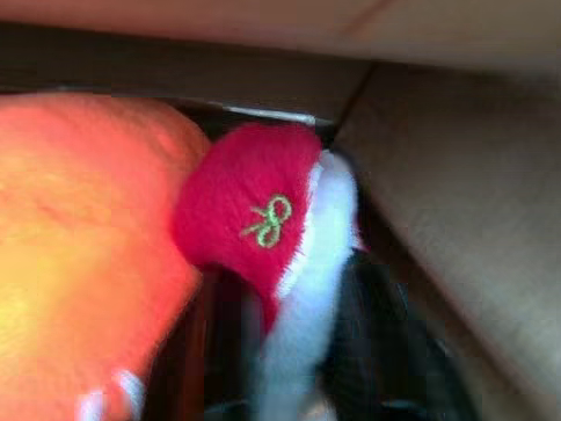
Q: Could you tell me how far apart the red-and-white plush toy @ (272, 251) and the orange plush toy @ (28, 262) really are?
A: Roughly 5.2 centimetres
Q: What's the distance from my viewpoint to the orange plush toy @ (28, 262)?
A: Roughly 9.1 centimetres
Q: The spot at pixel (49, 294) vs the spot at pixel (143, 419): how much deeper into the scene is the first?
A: Roughly 2.2 centimetres
